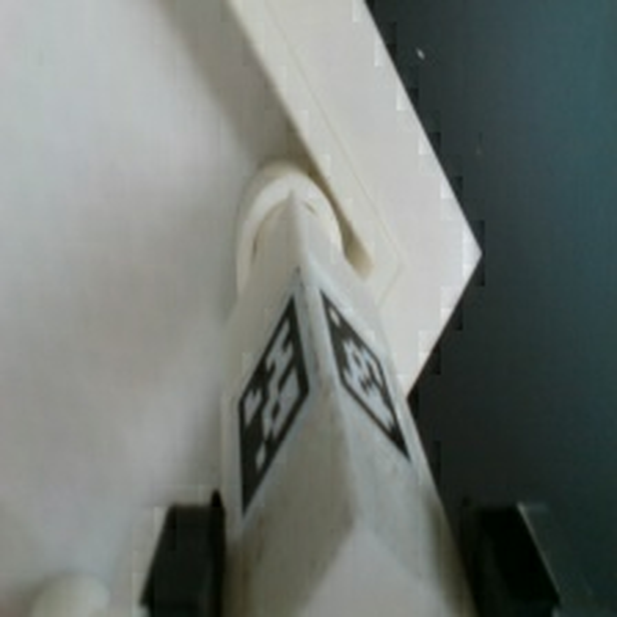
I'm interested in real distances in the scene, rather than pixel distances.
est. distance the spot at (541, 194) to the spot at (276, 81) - 0.117 metres
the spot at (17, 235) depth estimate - 0.137 metres
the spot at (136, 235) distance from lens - 0.143 metres
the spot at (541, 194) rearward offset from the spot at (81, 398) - 0.028 metres
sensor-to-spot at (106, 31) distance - 0.133 metres
